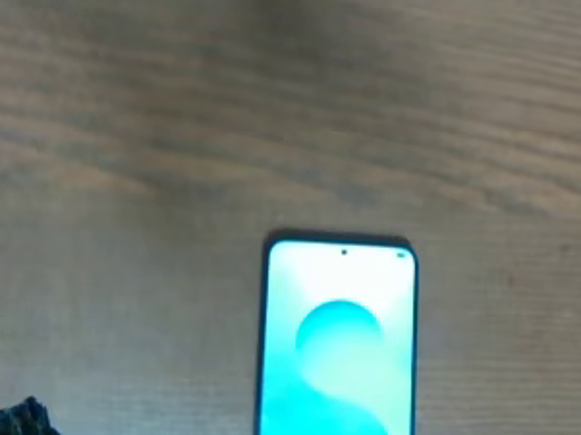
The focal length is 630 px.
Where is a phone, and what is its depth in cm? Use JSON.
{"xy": [338, 306], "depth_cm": 29.8}
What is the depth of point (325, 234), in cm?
30.9
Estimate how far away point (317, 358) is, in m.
0.292
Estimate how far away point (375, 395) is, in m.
0.296
